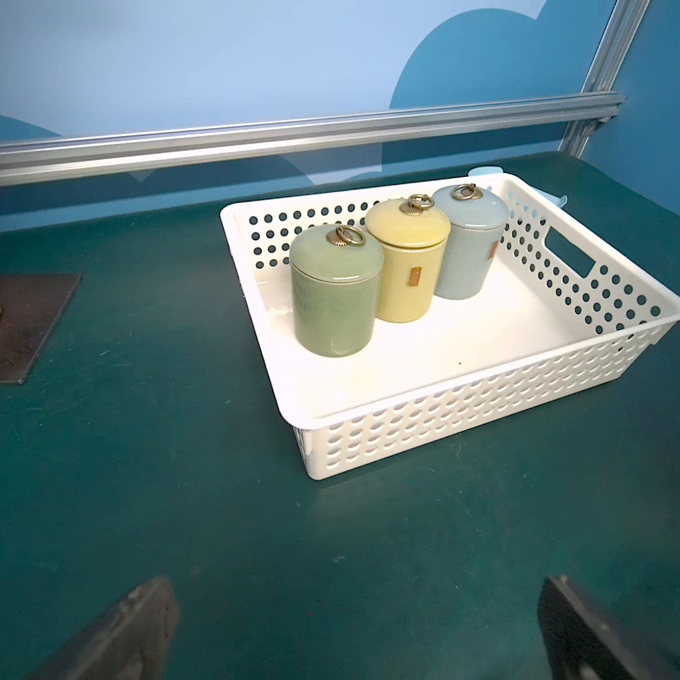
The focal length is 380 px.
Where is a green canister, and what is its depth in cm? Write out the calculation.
Location: (337, 258)
Edge pixels: (292, 290), (378, 290)
Apparent size = 378 - 292 = 86 px
Actual size ≈ 7.2 cm
Depth = focal length × actual size / apparent size = 380 × 7.2 / 86 = 31.8 cm
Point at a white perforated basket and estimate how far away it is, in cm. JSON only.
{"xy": [408, 400], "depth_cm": 24.0}
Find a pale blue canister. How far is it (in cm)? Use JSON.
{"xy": [476, 211], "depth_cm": 35.7}
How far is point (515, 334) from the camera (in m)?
0.39
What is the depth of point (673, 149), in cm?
61.2
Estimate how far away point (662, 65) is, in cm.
60.1
